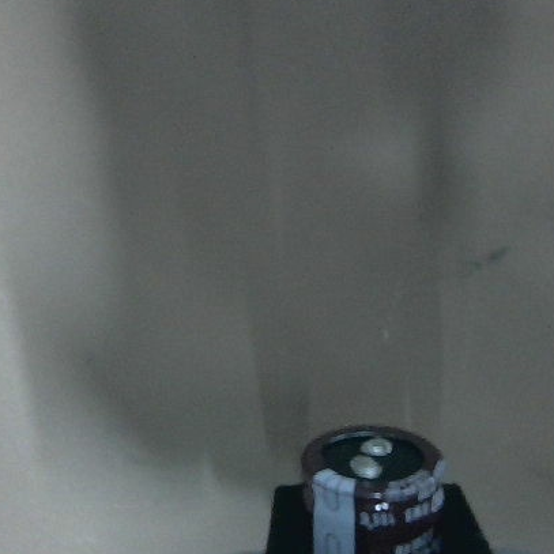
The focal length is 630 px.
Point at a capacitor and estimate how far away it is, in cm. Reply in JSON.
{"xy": [372, 478], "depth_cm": 13.1}
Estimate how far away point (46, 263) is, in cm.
15.7
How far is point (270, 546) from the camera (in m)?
0.13
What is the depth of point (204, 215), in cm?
15.6
